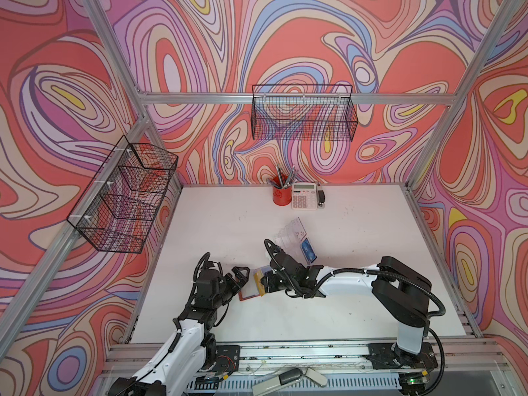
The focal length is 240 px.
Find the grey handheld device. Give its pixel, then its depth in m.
(294, 373), 0.672 m
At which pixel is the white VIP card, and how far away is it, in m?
(296, 223), 0.968 m
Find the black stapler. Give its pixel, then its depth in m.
(321, 197), 1.131 m
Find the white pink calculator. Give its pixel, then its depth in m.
(304, 195), 1.176 m
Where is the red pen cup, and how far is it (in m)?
(281, 188), 1.077 m
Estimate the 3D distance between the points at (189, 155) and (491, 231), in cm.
121.7
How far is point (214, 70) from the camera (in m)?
0.874
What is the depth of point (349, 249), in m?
1.004
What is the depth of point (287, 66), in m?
0.870
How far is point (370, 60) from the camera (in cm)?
86.3
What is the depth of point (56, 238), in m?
0.593
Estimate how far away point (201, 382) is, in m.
0.714
